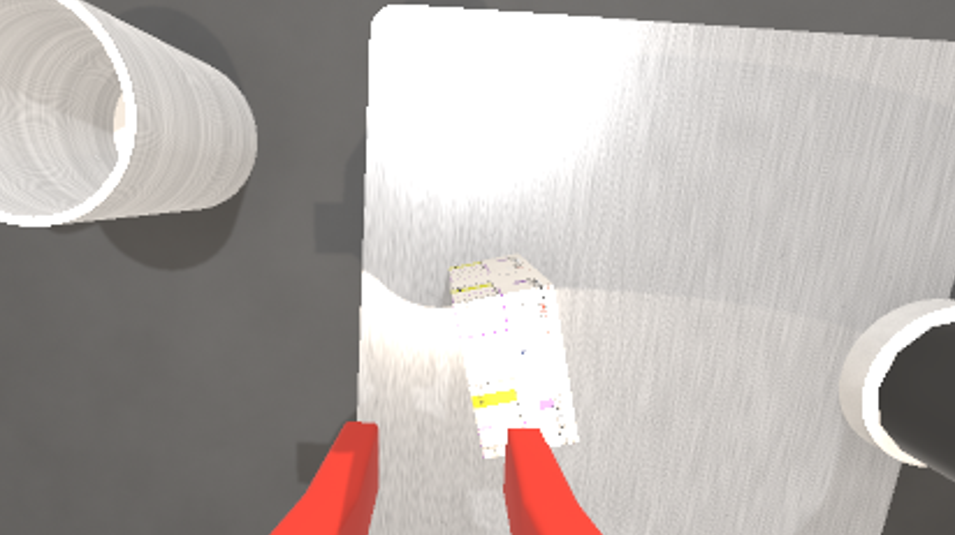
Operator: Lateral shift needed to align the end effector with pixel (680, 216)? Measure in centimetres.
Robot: Right by 12.2 centimeters
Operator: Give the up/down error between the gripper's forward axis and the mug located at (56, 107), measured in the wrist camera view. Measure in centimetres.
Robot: Up by 9.3 centimeters
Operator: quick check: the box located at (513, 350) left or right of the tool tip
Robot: Right
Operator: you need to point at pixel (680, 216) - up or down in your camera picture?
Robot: Up
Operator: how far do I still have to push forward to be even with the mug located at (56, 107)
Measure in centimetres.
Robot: 12.8 centimeters
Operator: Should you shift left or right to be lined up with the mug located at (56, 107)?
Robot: Left
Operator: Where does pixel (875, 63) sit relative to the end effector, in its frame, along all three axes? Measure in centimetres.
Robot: Right by 20.9 centimeters, up by 11.7 centimeters and forward by 17.7 centimeters
